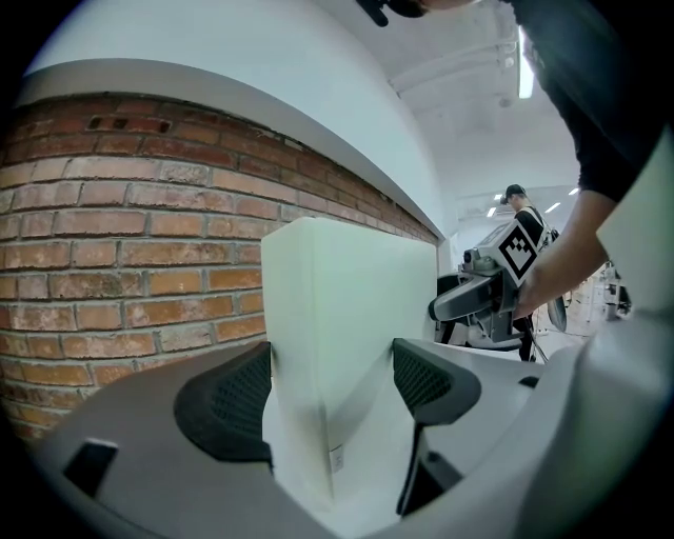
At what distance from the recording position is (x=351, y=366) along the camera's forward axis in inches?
2.79

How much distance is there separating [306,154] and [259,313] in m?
0.529

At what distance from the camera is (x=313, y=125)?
0.348m

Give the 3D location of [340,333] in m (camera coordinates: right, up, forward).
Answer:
(0.002, -0.029, 0.068)

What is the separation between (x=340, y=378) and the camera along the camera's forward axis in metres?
0.067

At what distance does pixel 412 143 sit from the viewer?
1.105m

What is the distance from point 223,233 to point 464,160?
3.473 metres

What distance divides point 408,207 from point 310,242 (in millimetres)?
1148

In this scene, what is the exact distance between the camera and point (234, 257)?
1.088 feet

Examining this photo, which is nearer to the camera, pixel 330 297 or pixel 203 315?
pixel 330 297

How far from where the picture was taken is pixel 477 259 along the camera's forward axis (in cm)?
19.0

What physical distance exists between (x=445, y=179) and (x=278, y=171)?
3.044 m

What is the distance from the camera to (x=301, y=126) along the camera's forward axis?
34.9cm

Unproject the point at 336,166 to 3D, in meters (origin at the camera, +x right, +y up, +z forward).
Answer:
(0.005, 0.411, 0.589)

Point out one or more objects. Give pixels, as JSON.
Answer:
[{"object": "small label", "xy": [335, 460]}]

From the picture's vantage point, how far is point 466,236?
12.807 ft

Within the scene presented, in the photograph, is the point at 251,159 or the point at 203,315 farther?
the point at 251,159

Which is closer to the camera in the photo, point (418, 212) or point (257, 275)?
point (257, 275)
